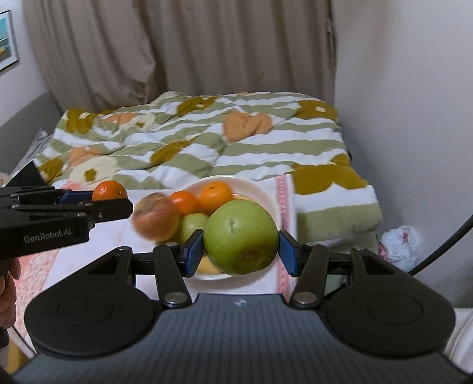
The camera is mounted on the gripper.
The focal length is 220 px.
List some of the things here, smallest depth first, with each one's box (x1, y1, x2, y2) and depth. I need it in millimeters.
1. orange fruit: [92, 180, 128, 201]; 177 mm
2. red apple: [132, 193, 181, 242]; 268 mm
3. orange fruit: [170, 191, 200, 216]; 345 mm
4. orange fruit: [198, 182, 233, 216]; 352 mm
5. white plate: [182, 175, 282, 280]; 387 mm
6. white plastic bag: [379, 225, 420, 272]; 527 mm
7. striped floral blanket: [35, 92, 381, 245]; 945 mm
8. beige curtain: [23, 0, 335, 111]; 1071 mm

